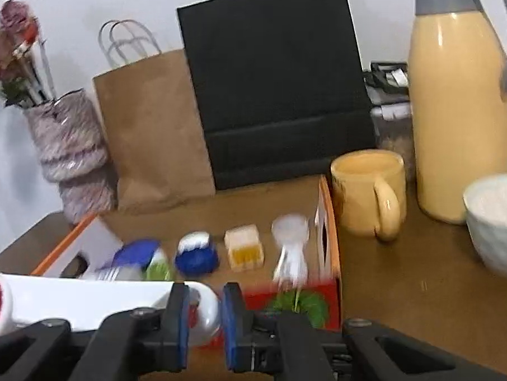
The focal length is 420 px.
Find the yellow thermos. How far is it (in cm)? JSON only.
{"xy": [459, 104], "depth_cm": 39.0}
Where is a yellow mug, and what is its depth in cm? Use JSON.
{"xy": [367, 194], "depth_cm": 46.0}
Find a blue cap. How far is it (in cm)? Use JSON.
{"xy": [196, 252], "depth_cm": 50.5}
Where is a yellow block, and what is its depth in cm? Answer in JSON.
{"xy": [244, 248], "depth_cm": 47.4}
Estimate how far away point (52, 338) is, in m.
0.08
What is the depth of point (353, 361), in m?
0.08
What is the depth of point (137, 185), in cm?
75.2
